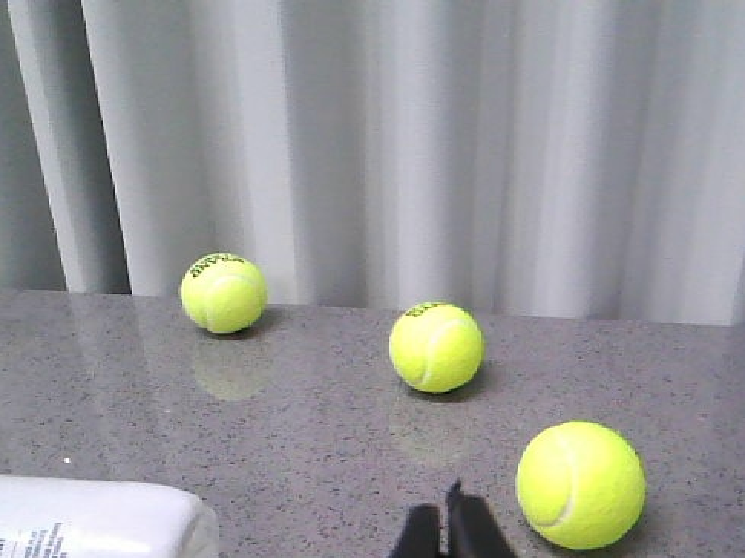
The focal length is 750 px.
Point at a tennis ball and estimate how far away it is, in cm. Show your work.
Location: (581, 483)
Opposite edges: (517, 485), (644, 485)
Span in the image = 644 - 517 = 127 px
Real span ≈ 6.5 cm
Depth = focal length × real span / span in the image = 750 × 6.5 / 127 = 38.4 cm
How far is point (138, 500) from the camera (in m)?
0.33
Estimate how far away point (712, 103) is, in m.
0.62
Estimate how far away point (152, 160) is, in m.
0.67
